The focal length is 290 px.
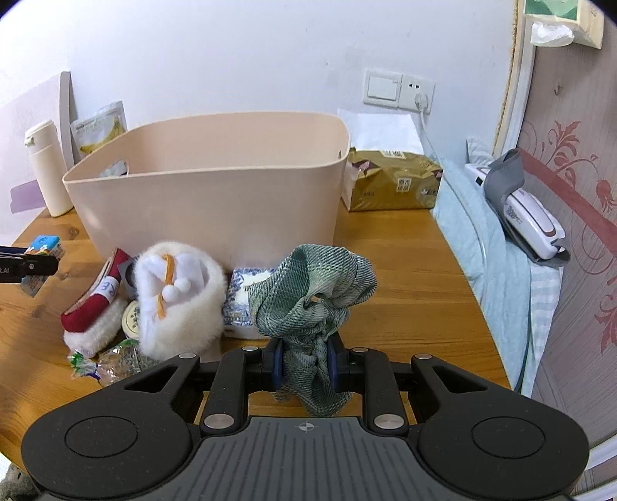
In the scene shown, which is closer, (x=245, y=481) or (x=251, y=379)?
(x=245, y=481)

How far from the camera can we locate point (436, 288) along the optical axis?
27.4 cm

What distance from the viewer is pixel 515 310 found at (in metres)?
0.397

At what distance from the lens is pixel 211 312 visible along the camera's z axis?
188 millimetres

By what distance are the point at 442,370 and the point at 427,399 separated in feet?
0.045

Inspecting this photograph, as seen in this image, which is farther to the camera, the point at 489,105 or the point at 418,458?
the point at 489,105

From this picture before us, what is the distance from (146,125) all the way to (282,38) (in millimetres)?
378

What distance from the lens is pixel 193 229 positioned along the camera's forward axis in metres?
0.226

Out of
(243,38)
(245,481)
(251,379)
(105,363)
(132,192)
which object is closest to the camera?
(245,481)

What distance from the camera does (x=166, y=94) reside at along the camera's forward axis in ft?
1.798

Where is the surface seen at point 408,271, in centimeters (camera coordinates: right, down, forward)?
(10.9, 0.0, 29.2)

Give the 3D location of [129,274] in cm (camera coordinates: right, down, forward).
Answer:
(-15.4, 0.2, 21.7)

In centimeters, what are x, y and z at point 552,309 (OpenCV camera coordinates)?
(44.8, 6.9, 37.6)

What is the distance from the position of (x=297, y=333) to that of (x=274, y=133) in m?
0.315

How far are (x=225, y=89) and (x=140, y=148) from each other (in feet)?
1.077

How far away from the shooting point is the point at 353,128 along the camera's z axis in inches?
14.89

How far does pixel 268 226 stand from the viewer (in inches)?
8.78

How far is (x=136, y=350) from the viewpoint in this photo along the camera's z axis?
17.4cm

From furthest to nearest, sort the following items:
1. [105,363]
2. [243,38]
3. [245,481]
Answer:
1. [243,38]
2. [105,363]
3. [245,481]

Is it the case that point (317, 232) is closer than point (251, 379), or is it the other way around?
point (251, 379)

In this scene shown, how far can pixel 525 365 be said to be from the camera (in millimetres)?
412

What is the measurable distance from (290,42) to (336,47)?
0.331 feet

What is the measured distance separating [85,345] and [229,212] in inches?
6.62
